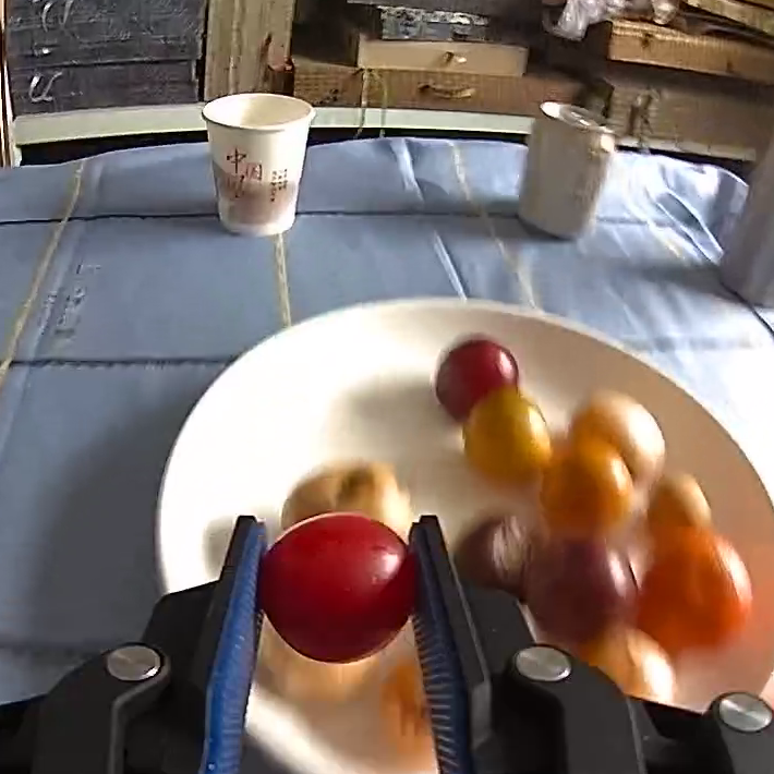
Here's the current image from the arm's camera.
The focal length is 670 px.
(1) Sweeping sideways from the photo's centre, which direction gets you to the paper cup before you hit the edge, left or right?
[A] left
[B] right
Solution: A
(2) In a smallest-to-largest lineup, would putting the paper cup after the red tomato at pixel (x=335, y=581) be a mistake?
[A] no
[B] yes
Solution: A
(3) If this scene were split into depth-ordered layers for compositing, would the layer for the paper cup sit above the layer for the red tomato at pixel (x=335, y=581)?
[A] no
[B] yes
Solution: A
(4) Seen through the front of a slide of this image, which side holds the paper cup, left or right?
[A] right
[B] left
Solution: B
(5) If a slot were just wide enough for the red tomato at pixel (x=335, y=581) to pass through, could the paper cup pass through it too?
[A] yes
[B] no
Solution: B
